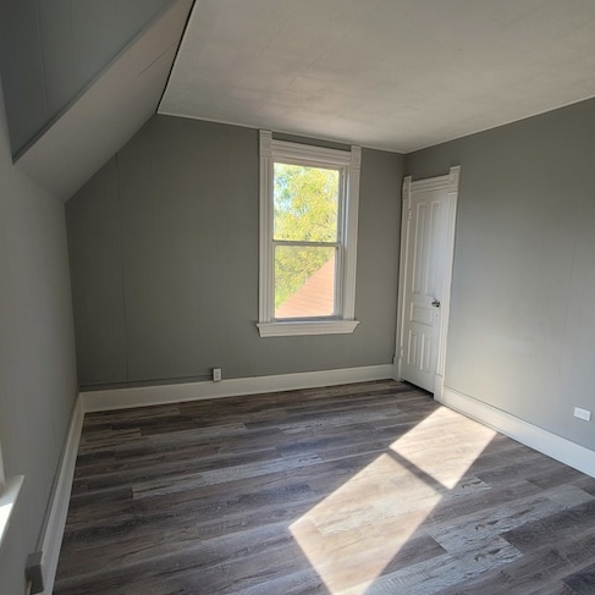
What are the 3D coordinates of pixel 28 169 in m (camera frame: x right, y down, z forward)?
(-1.22, -0.58, 2.12)

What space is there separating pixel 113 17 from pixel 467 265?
319 cm

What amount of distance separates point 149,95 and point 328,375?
9.97 ft

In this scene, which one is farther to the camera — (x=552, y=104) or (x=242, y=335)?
(x=242, y=335)

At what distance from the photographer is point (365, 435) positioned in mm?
3407

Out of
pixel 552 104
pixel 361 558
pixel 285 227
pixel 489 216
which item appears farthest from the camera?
pixel 285 227

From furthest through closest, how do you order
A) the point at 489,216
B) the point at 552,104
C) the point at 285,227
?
1. the point at 285,227
2. the point at 489,216
3. the point at 552,104

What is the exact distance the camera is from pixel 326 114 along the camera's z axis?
356 centimetres

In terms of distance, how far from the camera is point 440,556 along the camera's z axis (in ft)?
6.58

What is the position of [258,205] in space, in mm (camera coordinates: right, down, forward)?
(-357, -858, 4199)

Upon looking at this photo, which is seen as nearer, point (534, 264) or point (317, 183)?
point (534, 264)

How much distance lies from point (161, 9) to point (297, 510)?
2514mm

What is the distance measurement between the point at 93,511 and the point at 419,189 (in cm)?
398

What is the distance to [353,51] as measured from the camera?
2.43 m

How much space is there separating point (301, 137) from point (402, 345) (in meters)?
2.46

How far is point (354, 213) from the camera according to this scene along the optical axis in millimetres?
4577

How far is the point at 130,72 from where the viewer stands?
7.41 ft

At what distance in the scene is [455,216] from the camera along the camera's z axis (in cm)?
403

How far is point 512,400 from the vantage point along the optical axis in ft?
11.2

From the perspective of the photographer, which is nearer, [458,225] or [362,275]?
[458,225]

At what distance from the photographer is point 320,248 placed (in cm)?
455

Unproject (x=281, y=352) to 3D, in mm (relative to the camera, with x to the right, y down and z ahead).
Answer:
(-154, 578, 4458)

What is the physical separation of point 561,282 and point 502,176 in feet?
3.43
